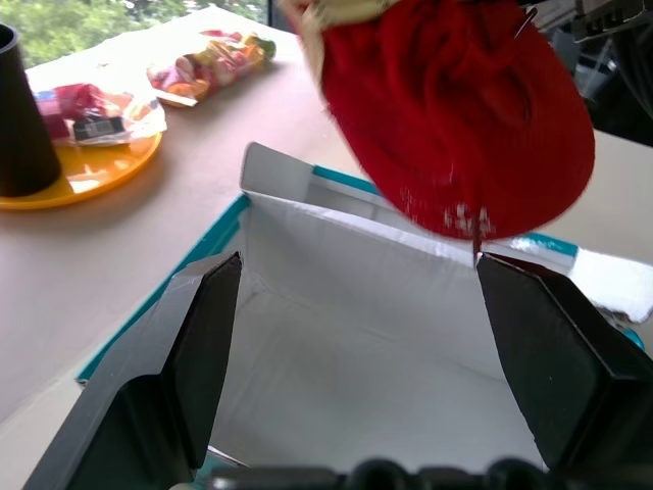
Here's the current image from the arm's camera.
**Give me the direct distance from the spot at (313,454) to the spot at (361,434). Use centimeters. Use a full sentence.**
Going straight from the spot at (313,454) to the spot at (361,434) covers 3 centimeters.

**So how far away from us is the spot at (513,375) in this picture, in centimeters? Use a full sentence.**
The depth at the spot at (513,375) is 9 centimeters.

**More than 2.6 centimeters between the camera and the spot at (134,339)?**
Yes

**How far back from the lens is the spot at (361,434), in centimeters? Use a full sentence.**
The depth at the spot at (361,434) is 24 centimeters.

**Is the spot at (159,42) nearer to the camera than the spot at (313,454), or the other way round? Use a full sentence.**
Of the spot at (313,454) and the spot at (159,42), the one in front from the camera's view is the spot at (313,454).

